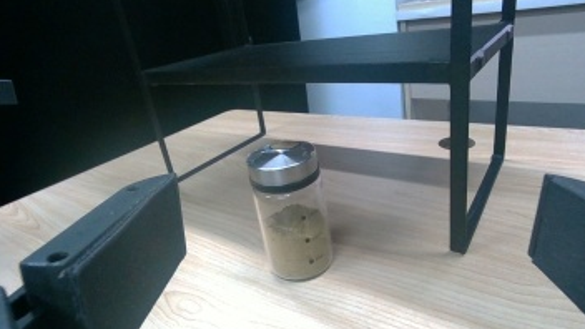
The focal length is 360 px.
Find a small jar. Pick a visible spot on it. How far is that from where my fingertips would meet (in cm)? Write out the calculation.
Where the fingertips would meet: at (352, 189), depth ≈ 11.2 cm
Small jar: at (293, 211), depth ≈ 36.2 cm
Forward = object depth - fingertip depth = 36.2 - 11.2 = 25.0 cm
Right of the fingertips ≈ -3.8 cm
Down from the fingertips ≈ 4.1 cm
Distance = √(forward² + right² + down²) = √(25.0² + (-3.8)² + 4.1²) = 25.6 cm
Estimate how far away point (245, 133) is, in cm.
88.1
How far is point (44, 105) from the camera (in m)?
1.147
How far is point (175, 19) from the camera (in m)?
1.530
